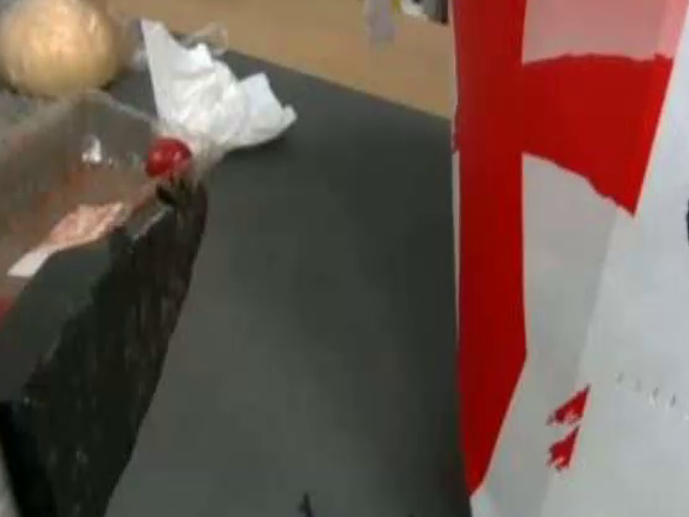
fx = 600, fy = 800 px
From the camera's point of view, is pixel [160, 512] or pixel [296, 128] farther away?
Pixel [296, 128], by depth.
What is the depth value of pixel [438, 84]?
23.8 inches.
If I'm looking through this camera, how far away is pixel [241, 45]?
Estimated at 23.8 inches.
Check whether pixel [204, 495] lies at a greater depth than pixel [259, 298]. Yes or no?
no
